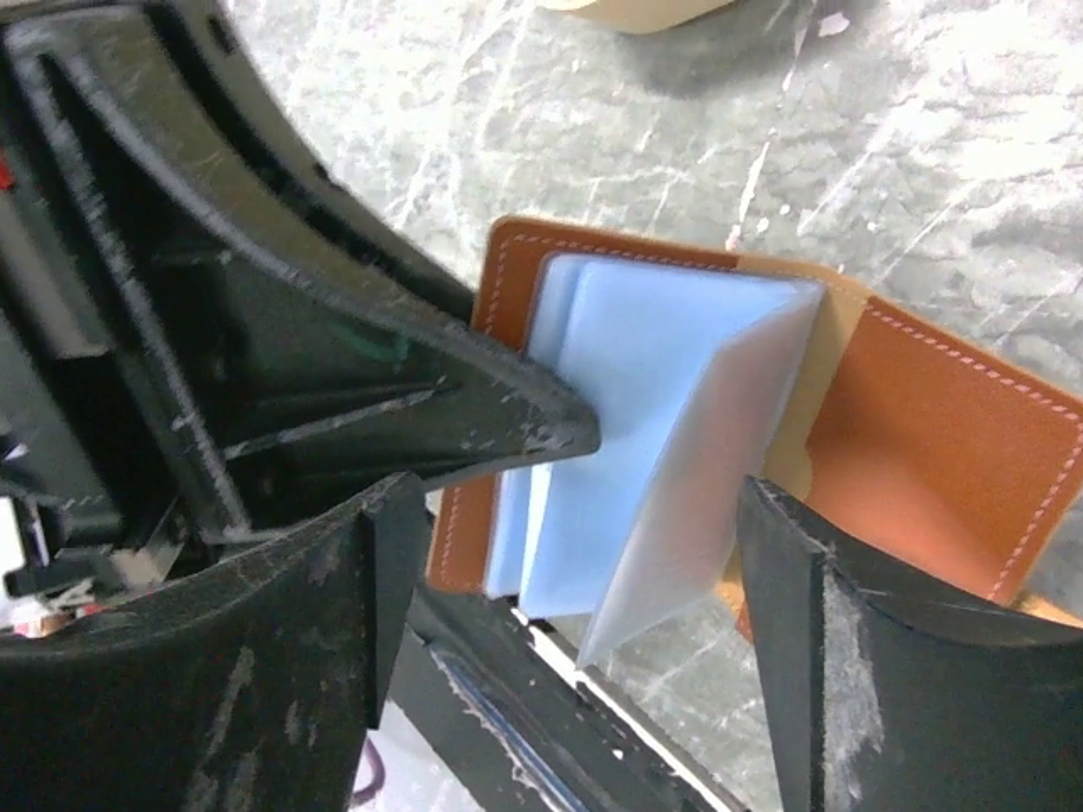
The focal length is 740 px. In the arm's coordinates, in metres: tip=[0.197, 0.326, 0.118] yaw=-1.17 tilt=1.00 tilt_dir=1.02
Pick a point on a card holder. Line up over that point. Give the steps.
Card holder: pixel (929, 447)
Where the gripper would land: (643, 478)
Gap right in the picture ≈ 0.049 m
Gap up in the picture ≈ 0.008 m
Picture right, in the arm's axes = (cos(yaw), sin(yaw)) = (cos(-1.17), sin(-1.17)) = (0.390, -0.921)
Picture up, in the arm's axes = (-sin(yaw), cos(yaw)) = (0.921, 0.390)
Move = gap right · picture right + gap up · picture up = 0.049 · (0.390, -0.921) + 0.008 · (0.921, 0.390) = (0.026, -0.042) m
New position = tip + move = (0.197, 0.326) + (0.026, -0.042) = (0.223, 0.284) m
Length of the move = √(0.026² + (-0.042)²) = 0.049 m
Lined up already (within 0.02 m)? 0.049 ≥ 0.02, so no
